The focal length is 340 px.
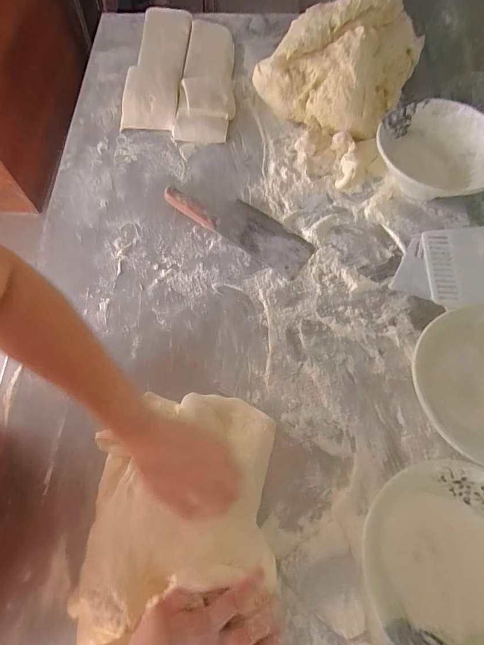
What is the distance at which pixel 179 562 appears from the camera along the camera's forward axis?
36.4cm

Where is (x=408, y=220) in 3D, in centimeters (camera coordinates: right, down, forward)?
(30.1, -18.4, 66.3)

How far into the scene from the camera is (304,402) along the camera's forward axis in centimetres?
52.1

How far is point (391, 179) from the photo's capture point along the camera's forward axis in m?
0.695

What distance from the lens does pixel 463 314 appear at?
1.680 ft

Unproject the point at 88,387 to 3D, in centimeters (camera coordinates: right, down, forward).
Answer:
(-14.5, 6.2, 31.2)

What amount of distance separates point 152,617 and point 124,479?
0.148 meters

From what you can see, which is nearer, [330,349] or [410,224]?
[330,349]

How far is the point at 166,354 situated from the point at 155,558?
278mm

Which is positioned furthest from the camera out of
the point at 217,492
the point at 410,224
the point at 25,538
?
the point at 410,224

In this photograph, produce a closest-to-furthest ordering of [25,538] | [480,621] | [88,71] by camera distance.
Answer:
[480,621] < [25,538] < [88,71]

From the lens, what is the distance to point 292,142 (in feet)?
2.403

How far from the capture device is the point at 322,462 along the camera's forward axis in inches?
19.21

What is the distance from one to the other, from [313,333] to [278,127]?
0.476 metres

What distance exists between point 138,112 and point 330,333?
0.586 meters

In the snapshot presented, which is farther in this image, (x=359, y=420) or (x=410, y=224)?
(x=410, y=224)

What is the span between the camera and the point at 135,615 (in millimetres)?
342

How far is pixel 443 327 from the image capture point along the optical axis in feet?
1.701

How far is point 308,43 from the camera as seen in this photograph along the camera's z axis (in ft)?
2.282

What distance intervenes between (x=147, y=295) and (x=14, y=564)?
1.372ft

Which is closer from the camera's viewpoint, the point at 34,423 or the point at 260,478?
the point at 260,478

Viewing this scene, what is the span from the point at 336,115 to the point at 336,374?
502 millimetres

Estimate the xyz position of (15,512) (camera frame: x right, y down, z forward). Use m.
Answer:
(-0.311, 0.261, 0.437)
